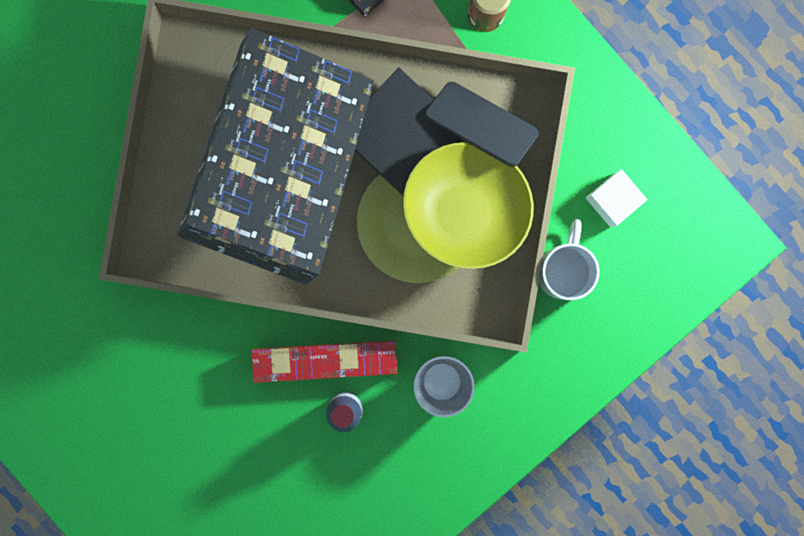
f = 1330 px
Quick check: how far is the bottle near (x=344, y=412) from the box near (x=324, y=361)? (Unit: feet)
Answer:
0.3 ft
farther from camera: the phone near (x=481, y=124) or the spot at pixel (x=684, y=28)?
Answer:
the spot at pixel (x=684, y=28)
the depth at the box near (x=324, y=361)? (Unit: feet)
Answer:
6.1 ft
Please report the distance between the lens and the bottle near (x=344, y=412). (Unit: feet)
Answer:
5.9 ft
